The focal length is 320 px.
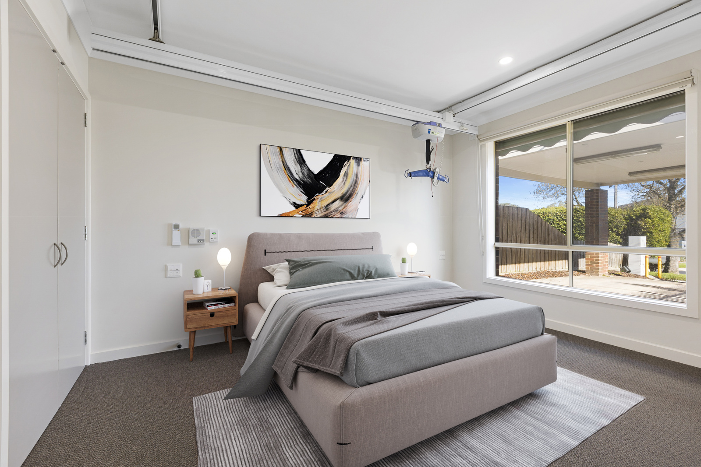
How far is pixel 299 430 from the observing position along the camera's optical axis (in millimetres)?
1833

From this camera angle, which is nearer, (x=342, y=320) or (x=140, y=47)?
(x=342, y=320)

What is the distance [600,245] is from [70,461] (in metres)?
4.50

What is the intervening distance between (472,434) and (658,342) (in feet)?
7.71

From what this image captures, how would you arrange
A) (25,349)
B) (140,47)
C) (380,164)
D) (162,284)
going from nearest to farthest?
1. (25,349)
2. (140,47)
3. (162,284)
4. (380,164)

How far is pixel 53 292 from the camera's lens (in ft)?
6.22

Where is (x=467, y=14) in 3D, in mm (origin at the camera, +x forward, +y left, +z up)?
(2418, -875, 1645)

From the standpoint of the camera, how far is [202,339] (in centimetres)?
318

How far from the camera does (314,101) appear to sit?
3.63 meters

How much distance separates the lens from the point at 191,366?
8.79 feet

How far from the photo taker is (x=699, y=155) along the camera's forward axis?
2666 mm

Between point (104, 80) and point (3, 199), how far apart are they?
195 centimetres

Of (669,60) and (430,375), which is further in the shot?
(669,60)

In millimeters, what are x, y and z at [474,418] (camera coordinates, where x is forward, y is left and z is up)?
(1939, -744, -1112)

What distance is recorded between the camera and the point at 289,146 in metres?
3.59

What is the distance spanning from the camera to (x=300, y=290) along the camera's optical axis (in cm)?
269

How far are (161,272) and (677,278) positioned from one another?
4703 millimetres

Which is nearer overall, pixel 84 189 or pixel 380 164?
pixel 84 189

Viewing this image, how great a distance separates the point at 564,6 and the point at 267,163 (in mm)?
2821

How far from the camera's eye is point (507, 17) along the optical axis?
2451 mm

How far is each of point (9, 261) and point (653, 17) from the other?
166 inches

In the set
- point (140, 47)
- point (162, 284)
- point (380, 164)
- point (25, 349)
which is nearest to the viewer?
point (25, 349)

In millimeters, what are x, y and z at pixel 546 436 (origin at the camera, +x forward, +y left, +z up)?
(1780, -1080, -1120)
